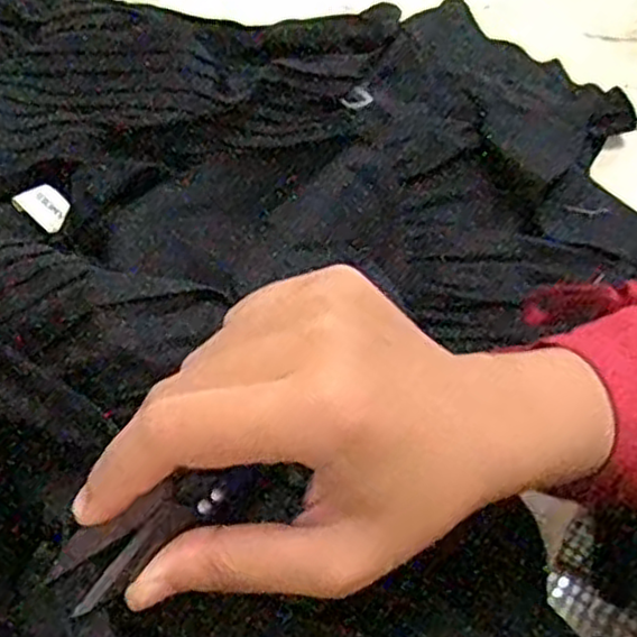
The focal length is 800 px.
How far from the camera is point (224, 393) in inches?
7.59

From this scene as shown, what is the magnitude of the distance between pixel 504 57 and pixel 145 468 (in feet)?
2.04

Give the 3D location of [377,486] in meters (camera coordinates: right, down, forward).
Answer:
(0.015, 0.043, 0.206)

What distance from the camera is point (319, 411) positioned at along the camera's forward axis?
190mm

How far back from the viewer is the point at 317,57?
62.5 centimetres

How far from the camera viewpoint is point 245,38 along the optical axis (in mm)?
595

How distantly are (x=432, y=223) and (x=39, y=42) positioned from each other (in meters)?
0.30

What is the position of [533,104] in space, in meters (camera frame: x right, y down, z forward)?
(0.171, -0.172, 0.649)

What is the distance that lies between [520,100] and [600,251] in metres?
0.18

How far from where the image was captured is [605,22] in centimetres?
120.3

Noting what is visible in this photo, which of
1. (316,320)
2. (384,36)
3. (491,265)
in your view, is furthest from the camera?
(384,36)

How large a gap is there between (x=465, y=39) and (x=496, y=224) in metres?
0.24

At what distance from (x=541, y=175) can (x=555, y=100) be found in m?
0.11

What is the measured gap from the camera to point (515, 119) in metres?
0.63

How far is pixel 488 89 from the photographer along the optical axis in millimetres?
663

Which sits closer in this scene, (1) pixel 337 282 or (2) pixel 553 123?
(1) pixel 337 282

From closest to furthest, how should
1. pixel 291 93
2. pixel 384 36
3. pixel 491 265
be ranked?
pixel 491 265
pixel 291 93
pixel 384 36

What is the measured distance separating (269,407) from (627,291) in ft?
0.74

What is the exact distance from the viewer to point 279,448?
191 millimetres

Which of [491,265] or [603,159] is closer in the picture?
[491,265]

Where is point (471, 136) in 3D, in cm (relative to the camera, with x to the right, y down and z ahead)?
(11.4, -13.8, 60.7)

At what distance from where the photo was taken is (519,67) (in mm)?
697
